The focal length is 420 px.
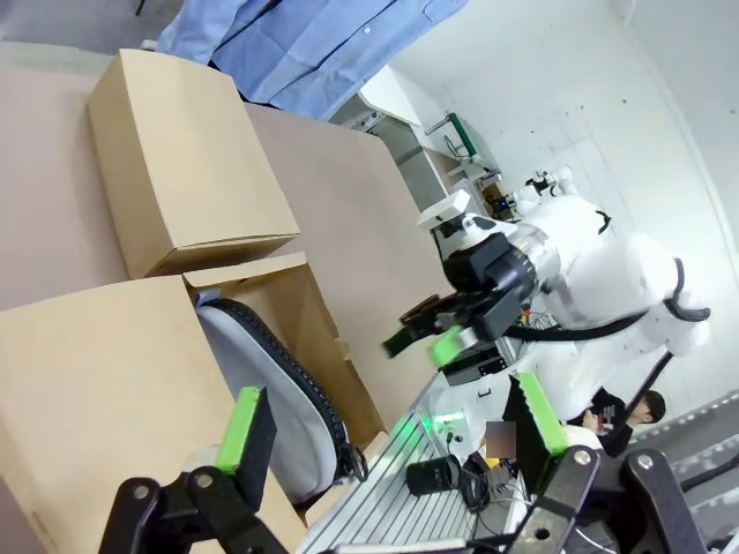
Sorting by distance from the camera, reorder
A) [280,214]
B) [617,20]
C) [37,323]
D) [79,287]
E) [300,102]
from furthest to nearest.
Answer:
1. [617,20]
2. [300,102]
3. [280,214]
4. [79,287]
5. [37,323]

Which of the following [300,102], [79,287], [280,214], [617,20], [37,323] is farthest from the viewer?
[617,20]

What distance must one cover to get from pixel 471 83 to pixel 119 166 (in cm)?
351.0

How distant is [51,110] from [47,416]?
342 millimetres

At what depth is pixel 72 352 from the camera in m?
0.208

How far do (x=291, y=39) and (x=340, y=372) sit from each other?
23.75 inches

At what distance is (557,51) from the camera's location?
2.907 m

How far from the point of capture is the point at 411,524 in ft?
2.609

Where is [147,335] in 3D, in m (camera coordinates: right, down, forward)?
(-0.157, 0.037, 0.267)

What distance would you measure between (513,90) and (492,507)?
3189 mm

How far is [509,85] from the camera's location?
3137 mm

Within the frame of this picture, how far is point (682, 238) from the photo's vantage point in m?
2.805

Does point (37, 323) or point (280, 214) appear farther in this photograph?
point (280, 214)

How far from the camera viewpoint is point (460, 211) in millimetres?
435

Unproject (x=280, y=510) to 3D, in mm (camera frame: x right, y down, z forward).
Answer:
(-72, 184, 300)

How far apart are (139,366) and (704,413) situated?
459.1 cm

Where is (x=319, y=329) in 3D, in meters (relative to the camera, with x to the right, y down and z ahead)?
(-0.060, 0.056, 0.500)

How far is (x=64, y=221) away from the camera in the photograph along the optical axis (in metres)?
0.318

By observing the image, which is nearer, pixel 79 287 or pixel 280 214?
pixel 79 287

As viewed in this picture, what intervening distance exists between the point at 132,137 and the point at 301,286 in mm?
260

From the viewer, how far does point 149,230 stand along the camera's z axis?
0.335 meters

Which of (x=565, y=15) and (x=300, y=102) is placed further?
(x=565, y=15)

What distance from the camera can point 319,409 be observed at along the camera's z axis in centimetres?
35.7
